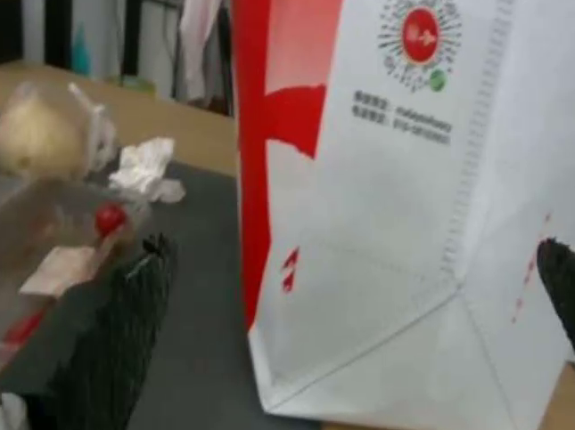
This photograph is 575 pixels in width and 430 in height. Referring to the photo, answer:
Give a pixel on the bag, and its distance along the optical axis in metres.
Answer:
(447, 155), 0.247 metres

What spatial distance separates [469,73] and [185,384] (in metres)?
0.23

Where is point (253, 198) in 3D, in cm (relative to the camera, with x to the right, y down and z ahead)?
(-2.2, -0.8, 29.5)

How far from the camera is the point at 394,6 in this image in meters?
0.24

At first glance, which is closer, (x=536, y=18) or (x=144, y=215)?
(x=536, y=18)

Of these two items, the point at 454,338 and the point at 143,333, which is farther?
the point at 454,338

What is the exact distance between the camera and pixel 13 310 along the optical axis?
31.9 centimetres

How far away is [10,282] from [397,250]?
0.951 ft

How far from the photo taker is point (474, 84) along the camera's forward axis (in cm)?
24.1

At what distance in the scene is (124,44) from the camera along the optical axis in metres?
1.51

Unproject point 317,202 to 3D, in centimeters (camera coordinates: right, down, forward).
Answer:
(1.8, -0.5, 26.0)

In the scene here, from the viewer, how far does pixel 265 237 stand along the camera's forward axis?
0.936ft

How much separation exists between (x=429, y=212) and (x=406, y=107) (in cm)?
4.8

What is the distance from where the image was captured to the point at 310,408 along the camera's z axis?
282mm

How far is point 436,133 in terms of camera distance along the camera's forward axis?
0.25 metres

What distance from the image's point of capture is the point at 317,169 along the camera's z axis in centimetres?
25.7

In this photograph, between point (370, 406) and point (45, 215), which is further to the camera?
point (45, 215)

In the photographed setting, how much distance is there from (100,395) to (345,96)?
19.1 centimetres
